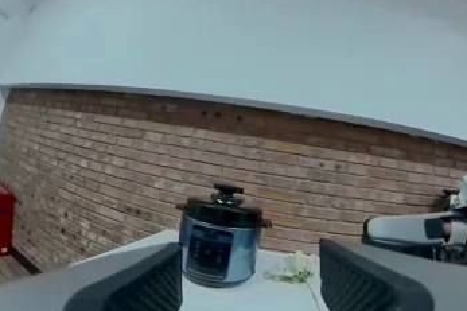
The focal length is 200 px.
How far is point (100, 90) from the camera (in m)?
1.146
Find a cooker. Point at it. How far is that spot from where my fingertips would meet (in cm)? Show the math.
Where the fingertips would meet: pixel (267, 237), depth ≈ 11.0 cm
Cooker: pixel (221, 230), depth ≈ 49.0 cm
Ahead = object depth - fingertip depth = 49.0 - 11.0 = 38.0 cm
Right of the fingertips ≈ -9.0 cm
Down from the fingertips ≈ 16.9 cm
Straight-line distance = √(ahead² + right² + down²) = √(38.0² + (-9.0)² + 16.9²) = 42.6 cm
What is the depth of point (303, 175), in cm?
96.5
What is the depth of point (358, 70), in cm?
92.2
